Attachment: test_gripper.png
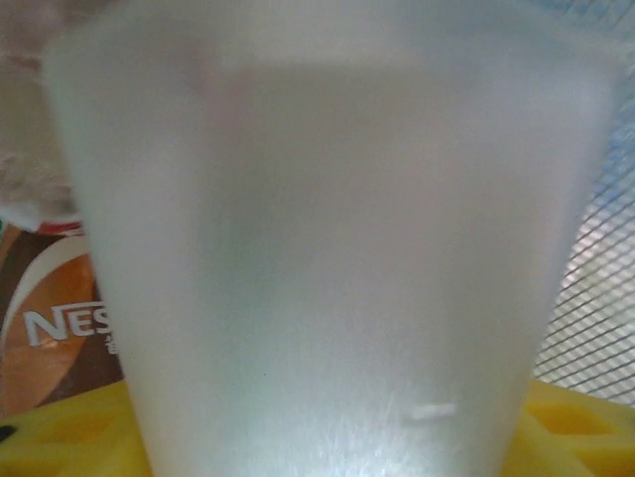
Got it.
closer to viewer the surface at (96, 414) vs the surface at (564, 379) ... the surface at (96, 414)
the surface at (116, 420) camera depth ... 6.8 centimetres
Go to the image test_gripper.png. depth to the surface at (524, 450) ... 6.1 centimetres
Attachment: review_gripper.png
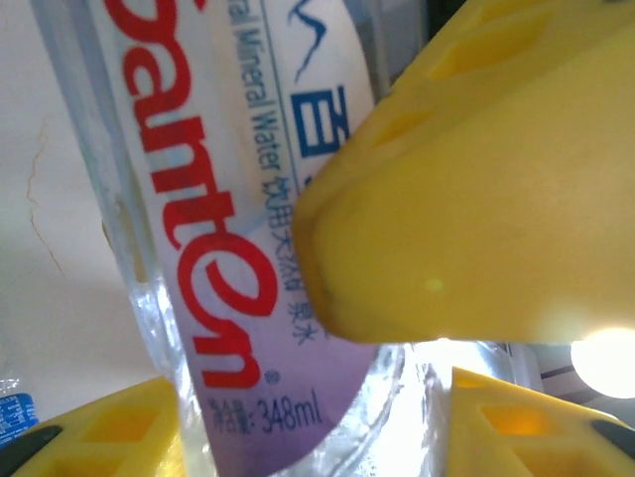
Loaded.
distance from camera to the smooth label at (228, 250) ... 5.3 centimetres
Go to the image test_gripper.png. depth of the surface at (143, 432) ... 6.5 centimetres
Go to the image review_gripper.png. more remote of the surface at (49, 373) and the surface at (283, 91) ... the surface at (49, 373)
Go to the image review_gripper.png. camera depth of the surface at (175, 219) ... 5.4 centimetres
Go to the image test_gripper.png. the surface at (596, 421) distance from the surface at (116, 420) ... 8.3 centimetres
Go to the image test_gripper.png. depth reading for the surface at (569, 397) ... 7.2 centimetres
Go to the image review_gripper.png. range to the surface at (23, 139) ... 38.1 centimetres
